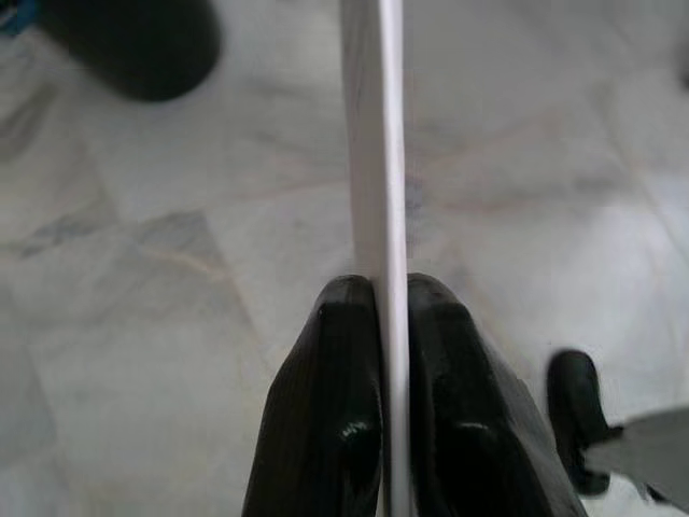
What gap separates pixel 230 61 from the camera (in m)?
0.799

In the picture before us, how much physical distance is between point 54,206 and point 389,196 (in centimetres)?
90.5

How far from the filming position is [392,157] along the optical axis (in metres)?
0.069

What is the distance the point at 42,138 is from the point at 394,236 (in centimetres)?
97.1

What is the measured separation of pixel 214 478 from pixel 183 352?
0.630 feet

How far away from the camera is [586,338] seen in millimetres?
630

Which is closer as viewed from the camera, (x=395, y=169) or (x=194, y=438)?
(x=395, y=169)

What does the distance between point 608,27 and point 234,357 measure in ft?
2.865

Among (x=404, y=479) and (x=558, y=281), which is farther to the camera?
(x=558, y=281)

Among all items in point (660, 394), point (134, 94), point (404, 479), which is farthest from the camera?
point (134, 94)

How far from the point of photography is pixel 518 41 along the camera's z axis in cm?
78.6

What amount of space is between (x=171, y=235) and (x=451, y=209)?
0.468 metres

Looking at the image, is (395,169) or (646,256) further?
(646,256)

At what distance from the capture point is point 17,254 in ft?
2.568

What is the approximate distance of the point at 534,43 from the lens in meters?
0.786

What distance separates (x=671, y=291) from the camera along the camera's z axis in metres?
0.628

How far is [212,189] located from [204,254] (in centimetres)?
12.1

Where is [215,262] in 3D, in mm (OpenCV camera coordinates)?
(-213, 9, 713)

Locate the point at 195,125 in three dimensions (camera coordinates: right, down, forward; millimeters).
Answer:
(-274, -238, 791)

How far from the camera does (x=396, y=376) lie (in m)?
0.067

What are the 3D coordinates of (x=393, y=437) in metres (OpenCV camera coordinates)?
(0.007, 0.028, 0.068)

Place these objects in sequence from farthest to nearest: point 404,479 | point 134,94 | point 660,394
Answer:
point 134,94
point 660,394
point 404,479

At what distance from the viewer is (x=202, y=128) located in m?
0.788
